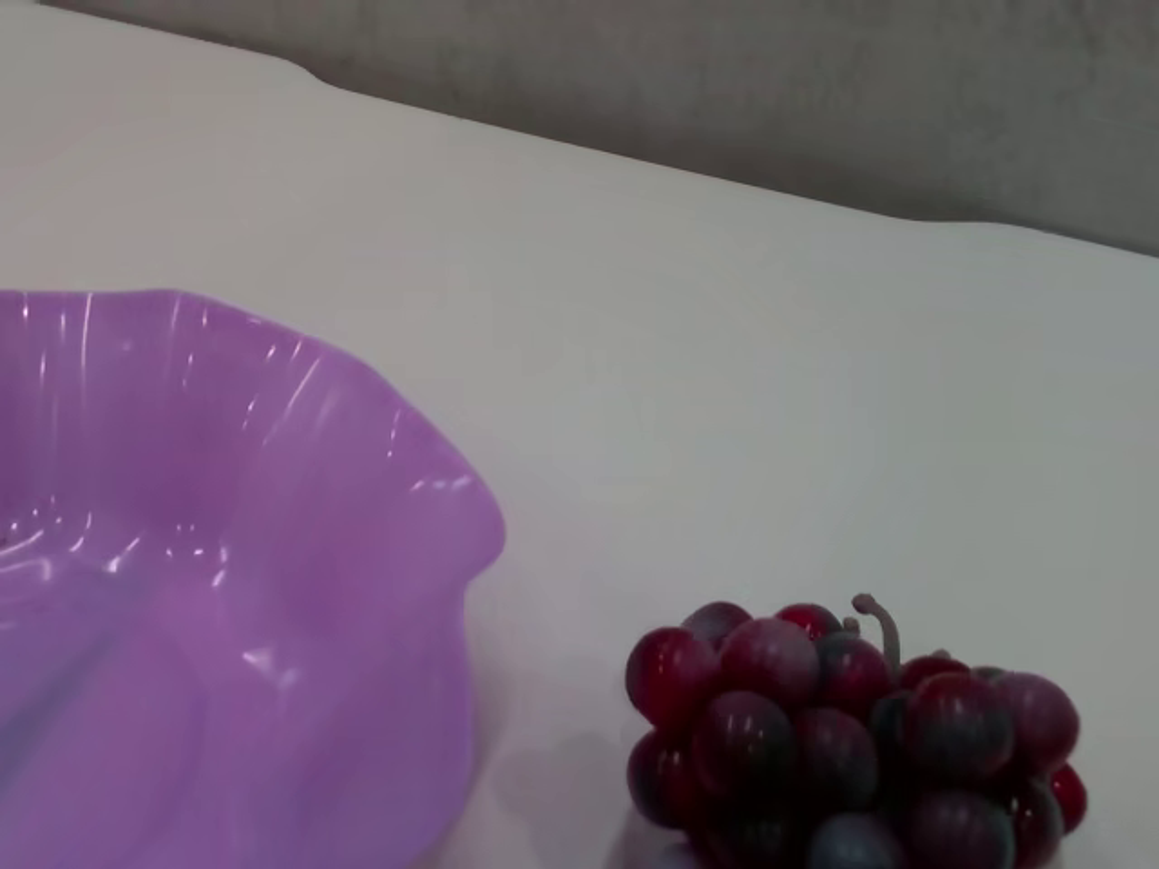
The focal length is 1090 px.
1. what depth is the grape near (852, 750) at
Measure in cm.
19.9 cm
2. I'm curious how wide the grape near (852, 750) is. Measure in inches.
0.6 in
